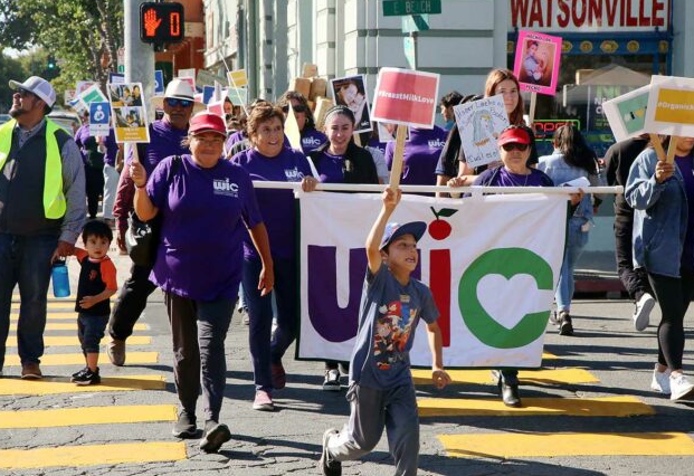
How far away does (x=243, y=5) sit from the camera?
34666 mm

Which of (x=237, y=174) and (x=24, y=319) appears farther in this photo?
(x=24, y=319)

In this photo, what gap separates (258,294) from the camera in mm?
8581

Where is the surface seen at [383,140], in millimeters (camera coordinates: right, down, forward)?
(329, -873, 12142)

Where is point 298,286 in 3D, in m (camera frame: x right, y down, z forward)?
(-0.32, 0.32, 8.95)

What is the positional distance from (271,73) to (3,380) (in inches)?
827

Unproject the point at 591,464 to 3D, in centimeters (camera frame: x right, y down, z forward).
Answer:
(131, 121, 726)

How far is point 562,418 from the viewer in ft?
27.6

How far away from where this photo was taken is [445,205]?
8856mm

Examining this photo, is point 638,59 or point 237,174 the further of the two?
point 638,59

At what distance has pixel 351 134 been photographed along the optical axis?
938 centimetres

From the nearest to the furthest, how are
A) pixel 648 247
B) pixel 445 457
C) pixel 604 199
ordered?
pixel 445 457 < pixel 648 247 < pixel 604 199

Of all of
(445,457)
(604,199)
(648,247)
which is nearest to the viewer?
(445,457)

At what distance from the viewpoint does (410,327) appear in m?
6.50

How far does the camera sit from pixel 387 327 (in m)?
6.45

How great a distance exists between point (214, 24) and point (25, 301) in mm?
34889

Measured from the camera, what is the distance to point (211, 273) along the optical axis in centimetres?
751

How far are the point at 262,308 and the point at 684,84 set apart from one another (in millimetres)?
2973

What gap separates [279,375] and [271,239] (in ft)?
3.10

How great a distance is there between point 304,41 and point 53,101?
16.2 m

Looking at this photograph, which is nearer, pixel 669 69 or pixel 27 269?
pixel 27 269

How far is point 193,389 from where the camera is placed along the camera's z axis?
7.71 m

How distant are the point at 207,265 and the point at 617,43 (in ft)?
40.4
